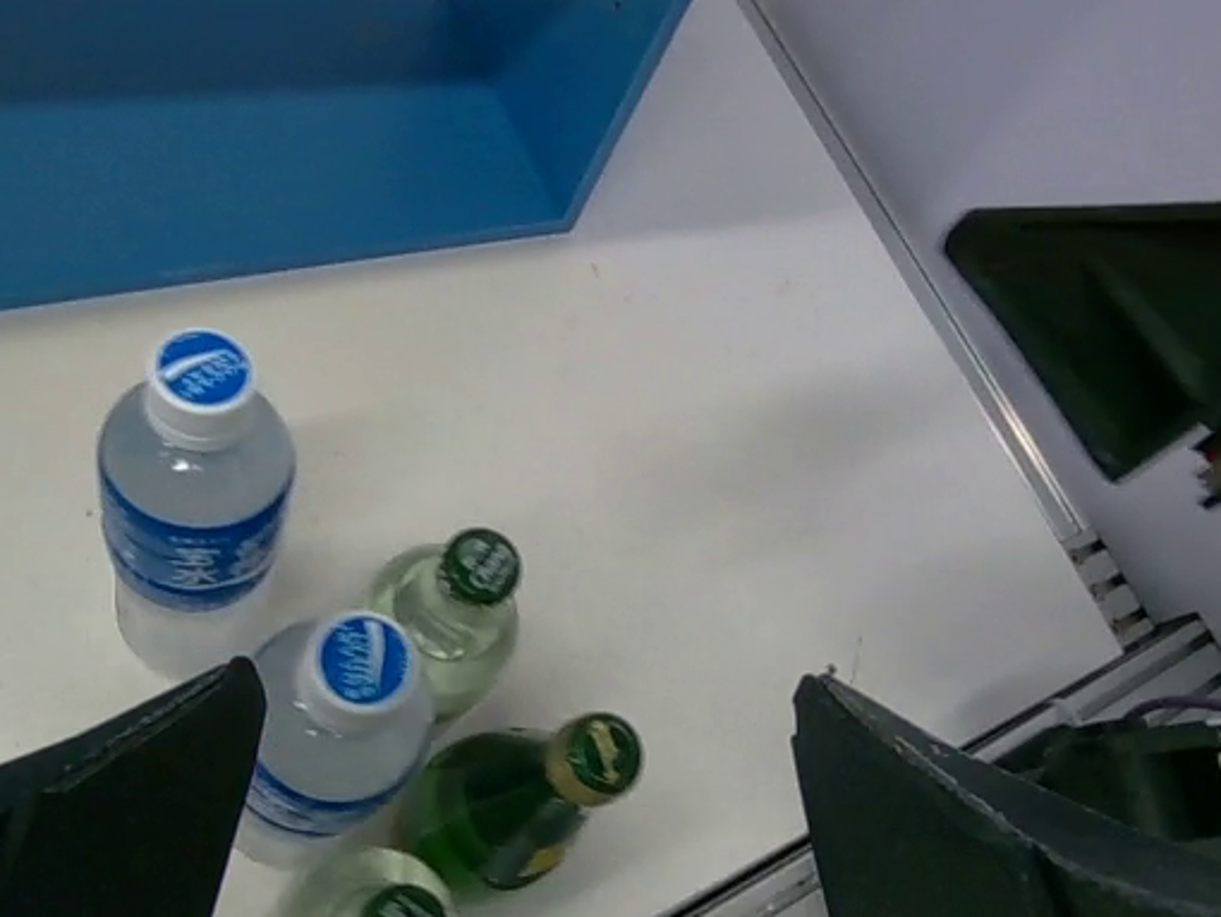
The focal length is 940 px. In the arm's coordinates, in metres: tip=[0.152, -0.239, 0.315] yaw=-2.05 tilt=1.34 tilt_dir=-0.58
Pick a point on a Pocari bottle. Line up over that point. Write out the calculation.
Pocari bottle: pixel (350, 700)
Spot straight below the gripper: (282, 893)
Gap right in the image: about -0.012 m, ignoring height (the point only appears right of the landing spot because of the viewpoint)
Gap up in the image: about 0.027 m
Image right, in the arm's axes = (cos(yaw), sin(yaw)) = (cos(-2.05), sin(-2.05)) = (-0.461, -0.887)
Image up, in the arm's axes = (-sin(yaw), cos(yaw)) = (0.887, -0.461)
Move = gap right * image right + gap up * image up = -0.012 * (-0.461, -0.887) + 0.027 * (0.887, -0.461) = (0.029, -0.002) m
Goal = tip + move = (0.152, -0.239) + (0.029, -0.002) = (0.181, -0.241) m
Length of the move = sqrt(0.029^2 + (-0.002)^2) = 0.029 m
Lined up to begin with (within 0.02 m)? 0.029 >= 0.02, so no
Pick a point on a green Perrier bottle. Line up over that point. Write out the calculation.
Green Perrier bottle: pixel (494, 812)
Spot straight below the gripper: (282, 893)
Gap right in the image: about 0.059 m
Gap up in the image: about 0.021 m
Image right, in the arm's axes = (cos(yaw), sin(yaw)) = (cos(-2.05), sin(-2.05)) = (-0.461, -0.887)
Image up, in the arm's axes = (-sin(yaw), cos(yaw)) = (0.887, -0.461)
Move = gap right * image right + gap up * image up = 0.059 * (-0.461, -0.887) + 0.021 * (0.887, -0.461) = (-0.009, -0.062) m
Goal = tip + move = (0.152, -0.239) + (-0.009, -0.062) = (0.143, -0.301) m
Length of the move = sqrt((-0.009)^2 + (-0.062)^2) = 0.063 m
Lined up to begin with (within 0.02 m)? 0.063 >= 0.02, so no
